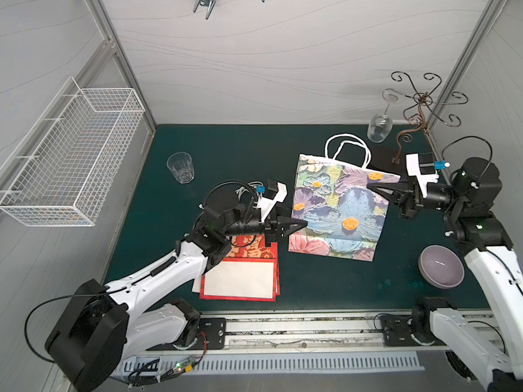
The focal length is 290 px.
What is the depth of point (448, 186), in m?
0.582
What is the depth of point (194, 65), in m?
1.040
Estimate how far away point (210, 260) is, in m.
0.594
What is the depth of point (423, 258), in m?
0.813
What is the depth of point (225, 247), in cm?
61.0
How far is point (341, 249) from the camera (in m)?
0.707
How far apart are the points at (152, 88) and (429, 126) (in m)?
1.155
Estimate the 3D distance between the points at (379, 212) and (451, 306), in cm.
27.0
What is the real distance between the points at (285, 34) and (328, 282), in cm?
78.2
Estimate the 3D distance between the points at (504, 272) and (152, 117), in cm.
121.6
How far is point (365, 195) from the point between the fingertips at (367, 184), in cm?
3.0
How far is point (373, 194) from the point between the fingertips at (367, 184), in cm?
3.1
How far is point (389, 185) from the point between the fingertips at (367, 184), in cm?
4.5
